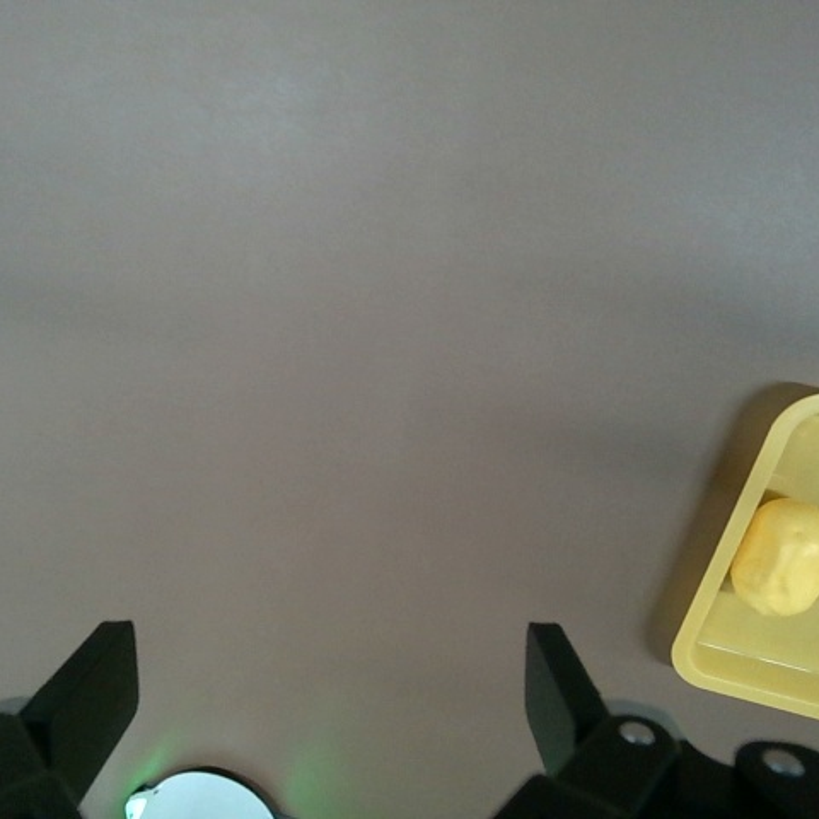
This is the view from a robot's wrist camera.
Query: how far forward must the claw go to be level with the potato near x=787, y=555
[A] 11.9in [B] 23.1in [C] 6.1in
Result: [A]
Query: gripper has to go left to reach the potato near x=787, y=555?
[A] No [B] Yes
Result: [A]
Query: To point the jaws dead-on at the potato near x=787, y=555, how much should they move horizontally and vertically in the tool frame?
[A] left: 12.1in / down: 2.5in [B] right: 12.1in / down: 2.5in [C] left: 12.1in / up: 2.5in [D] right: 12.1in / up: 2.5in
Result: [B]
